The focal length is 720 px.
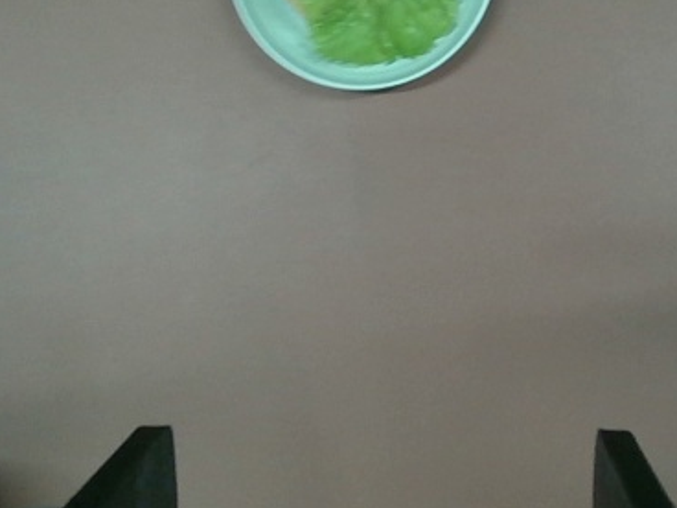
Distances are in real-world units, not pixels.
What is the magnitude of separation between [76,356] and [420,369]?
0.899ft

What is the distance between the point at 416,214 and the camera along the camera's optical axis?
1.806 ft

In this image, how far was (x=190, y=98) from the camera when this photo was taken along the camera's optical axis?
56.8cm

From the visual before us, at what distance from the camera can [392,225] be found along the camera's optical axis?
55.4 cm

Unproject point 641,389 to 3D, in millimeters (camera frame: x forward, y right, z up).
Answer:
(539, 236, -106)

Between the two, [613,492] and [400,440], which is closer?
[613,492]

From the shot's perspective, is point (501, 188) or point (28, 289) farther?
point (28, 289)

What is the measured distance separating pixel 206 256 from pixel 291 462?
0.577 ft

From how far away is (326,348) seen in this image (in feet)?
1.873

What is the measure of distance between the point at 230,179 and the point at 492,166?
20.4 centimetres

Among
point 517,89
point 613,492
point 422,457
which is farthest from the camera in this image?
point 422,457

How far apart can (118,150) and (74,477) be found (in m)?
0.265

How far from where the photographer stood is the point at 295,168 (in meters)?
0.561

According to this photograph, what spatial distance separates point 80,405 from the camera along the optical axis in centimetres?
60.6

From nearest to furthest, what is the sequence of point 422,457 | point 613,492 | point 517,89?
point 613,492, point 517,89, point 422,457

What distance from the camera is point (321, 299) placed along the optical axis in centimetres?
56.8

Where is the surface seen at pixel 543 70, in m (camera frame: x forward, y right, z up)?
(0.526, 0.157, 0.140)

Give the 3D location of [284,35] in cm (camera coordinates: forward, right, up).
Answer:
(54.2, -4.1, 16.6)

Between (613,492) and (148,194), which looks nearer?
(613,492)

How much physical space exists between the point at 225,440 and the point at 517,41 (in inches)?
15.28

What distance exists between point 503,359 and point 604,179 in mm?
161

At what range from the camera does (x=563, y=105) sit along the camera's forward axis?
1.725 feet

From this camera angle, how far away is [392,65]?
534 millimetres
